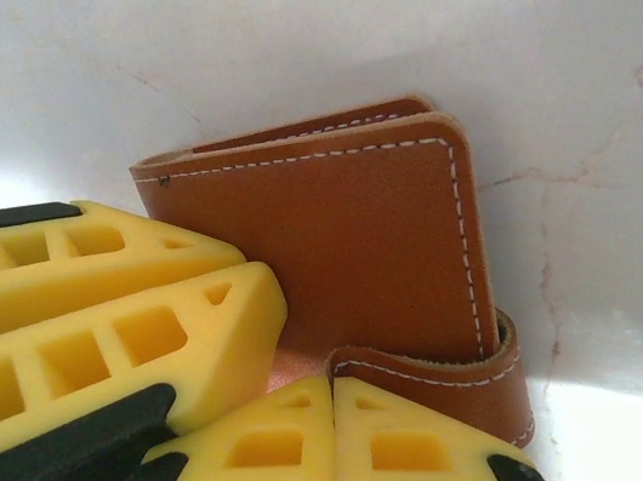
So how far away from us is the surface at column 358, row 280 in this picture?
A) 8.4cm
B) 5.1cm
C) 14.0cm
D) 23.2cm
A)
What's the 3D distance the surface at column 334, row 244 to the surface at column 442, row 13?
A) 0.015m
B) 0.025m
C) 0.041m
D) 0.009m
C)
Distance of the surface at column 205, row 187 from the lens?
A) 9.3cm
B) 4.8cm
A)
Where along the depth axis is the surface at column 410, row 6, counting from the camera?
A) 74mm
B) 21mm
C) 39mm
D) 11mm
A)
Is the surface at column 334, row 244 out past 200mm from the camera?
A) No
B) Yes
A)
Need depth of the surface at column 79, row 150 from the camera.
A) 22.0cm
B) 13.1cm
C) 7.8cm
B)
